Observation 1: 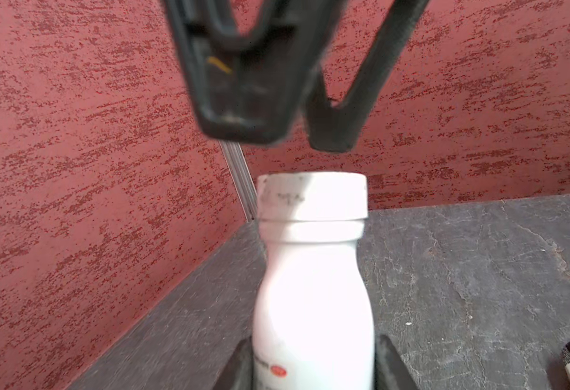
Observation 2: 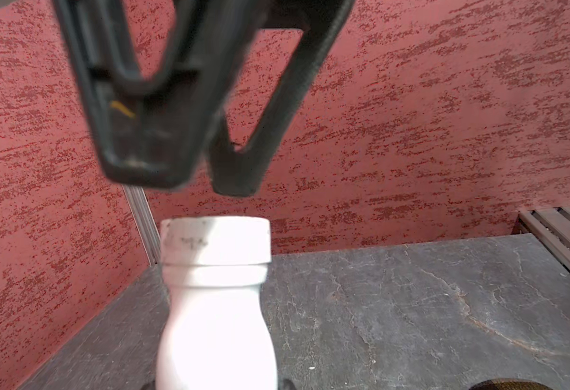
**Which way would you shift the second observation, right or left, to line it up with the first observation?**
right

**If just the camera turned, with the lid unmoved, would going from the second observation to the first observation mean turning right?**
no

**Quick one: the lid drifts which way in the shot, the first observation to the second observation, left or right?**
left

